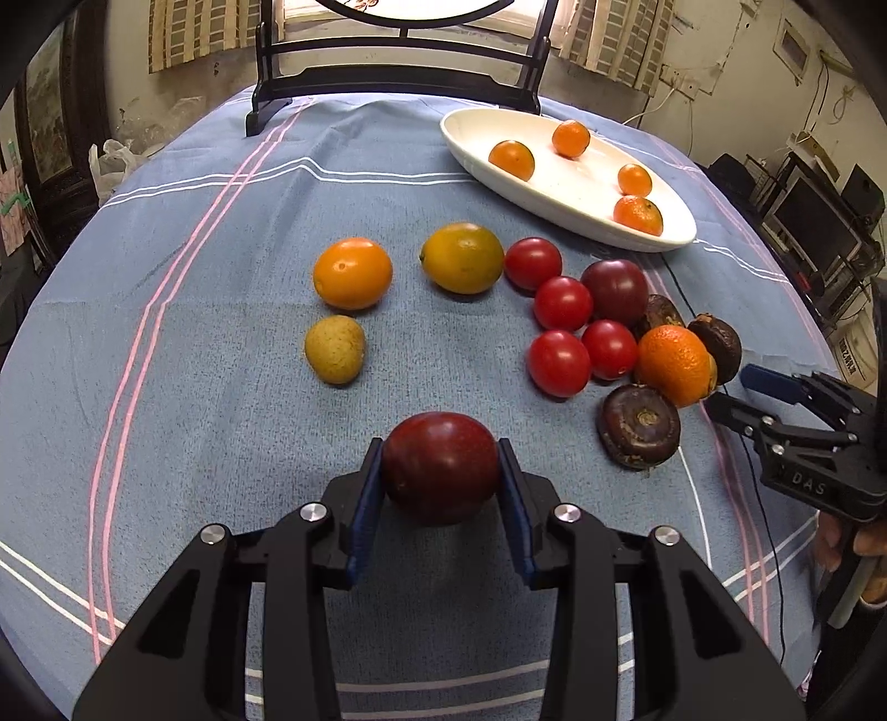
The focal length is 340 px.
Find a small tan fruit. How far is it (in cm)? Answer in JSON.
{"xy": [334, 350], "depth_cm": 12.7}
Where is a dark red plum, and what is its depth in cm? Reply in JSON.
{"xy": [441, 476], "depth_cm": 8.9}
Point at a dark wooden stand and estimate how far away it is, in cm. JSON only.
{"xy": [399, 80], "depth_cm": 31.7}
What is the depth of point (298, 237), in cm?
18.3
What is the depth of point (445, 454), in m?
0.092
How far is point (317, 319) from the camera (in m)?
0.154
